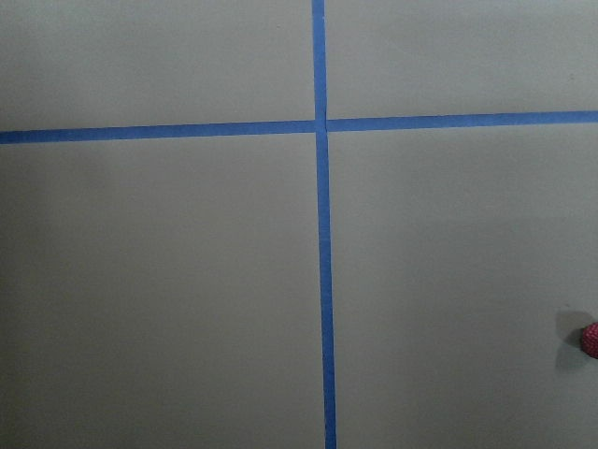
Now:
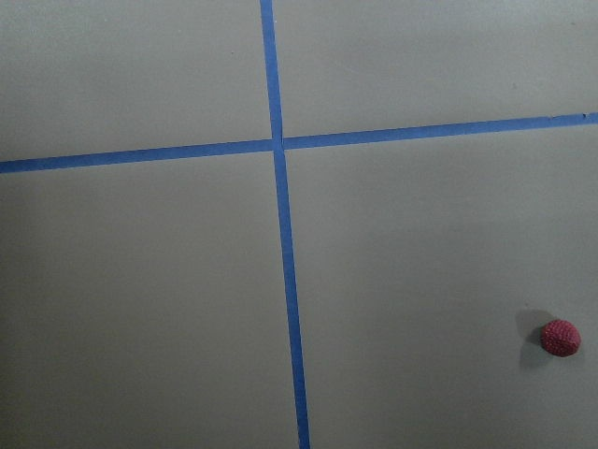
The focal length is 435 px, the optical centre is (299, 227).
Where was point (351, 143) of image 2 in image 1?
[398, 129]
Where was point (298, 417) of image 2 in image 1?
[326, 409]
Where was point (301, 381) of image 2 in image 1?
[331, 372]
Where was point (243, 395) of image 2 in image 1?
[271, 384]
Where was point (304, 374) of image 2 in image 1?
[334, 366]
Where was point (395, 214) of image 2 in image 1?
[439, 205]
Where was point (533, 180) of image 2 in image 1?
[584, 176]
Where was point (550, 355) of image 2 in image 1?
[588, 358]
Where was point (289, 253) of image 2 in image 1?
[326, 240]
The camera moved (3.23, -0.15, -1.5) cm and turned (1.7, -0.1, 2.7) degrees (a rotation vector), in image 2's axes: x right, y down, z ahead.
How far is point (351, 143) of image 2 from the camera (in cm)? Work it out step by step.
Match in image 1: (398, 129)
Lens distortion: small
Corrected for the turn = (398, 129) rotated by (-1.7, 0.1, -2.7) degrees = (394, 138)
Parallax in x = 394 - 351 = 43 px
Pixels from centre = 394 - 299 = 95 px
Depth = (focal length · move right - pixels from centre · move ahead) / parallax = (435 · 3.23 - 95 · (-1.5)) / 43 = (1405.05 - (-142.5)) / 43 = 1547.55 / 43 = 36.0 cm
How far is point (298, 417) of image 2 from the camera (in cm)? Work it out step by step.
Match in image 1: (326, 409)
Lens distortion: small
Corrected for the turn = (326, 409) rotated by (-1.7, 0.1, -2.7) degrees = (336, 423)
Parallax in x = 336 - 298 = 38 px
Pixels from centre = 336 - 299 = 37 px
Depth = (focal length · move right - pixels from centre · move ahead) / parallax = (435 · 3.23 - 37 · (-1.5)) / 38 = (1405.05 - (-55.5)) / 38 = 1460.55 / 38 = 38.4 cm
